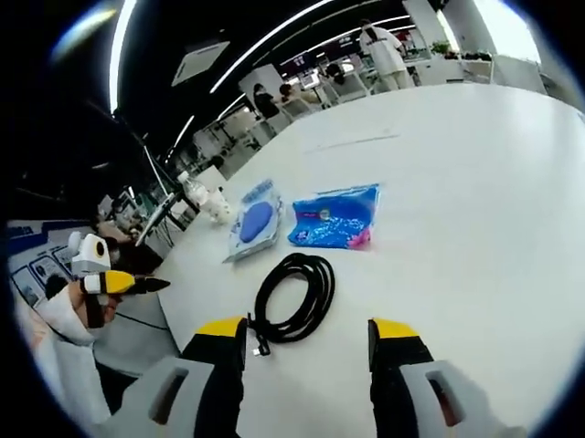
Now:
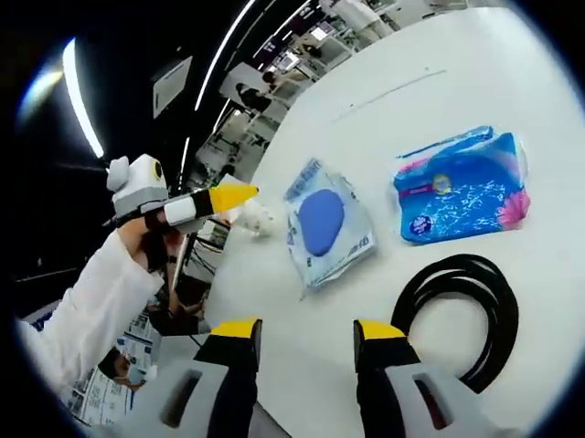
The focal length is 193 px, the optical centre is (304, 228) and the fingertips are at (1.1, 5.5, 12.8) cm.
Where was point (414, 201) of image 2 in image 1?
[305, 220]
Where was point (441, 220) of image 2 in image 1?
[314, 234]
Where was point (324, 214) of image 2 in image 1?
[258, 218]
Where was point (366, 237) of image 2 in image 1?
[271, 235]
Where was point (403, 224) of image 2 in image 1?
[293, 233]
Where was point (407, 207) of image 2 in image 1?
[300, 223]
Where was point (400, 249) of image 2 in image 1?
[287, 246]
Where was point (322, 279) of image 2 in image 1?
[239, 254]
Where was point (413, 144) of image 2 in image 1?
[331, 187]
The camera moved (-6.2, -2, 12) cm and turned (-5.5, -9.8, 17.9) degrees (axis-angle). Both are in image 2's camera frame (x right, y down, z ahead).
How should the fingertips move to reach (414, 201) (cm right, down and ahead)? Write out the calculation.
Match in image 1: (305, 220)
Lens distortion: too large to triangulate
Depth ≈ 15.8 cm
Right of the camera ≈ 10.2 cm
Down from the camera ≈ -2.6 cm
Offset = (right, down, depth) - fingertips = (10.2, -2.6, 15.8) - (1.1, 5.5, 12.8) = (9.1, -8.1, 3.0) cm
Between the fingers? no
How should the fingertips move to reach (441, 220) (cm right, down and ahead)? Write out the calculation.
Match in image 1: (314, 234)
Lens distortion: too large to triangulate
Depth ≈ 13.5 cm
Right of the camera ≈ 11.6 cm
Down from the camera ≈ -0.7 cm
Offset = (right, down, depth) - fingertips = (11.6, -0.7, 13.5) - (1.1, 5.5, 12.8) = (10.5, -6.2, 0.7) cm
Between the fingers? no
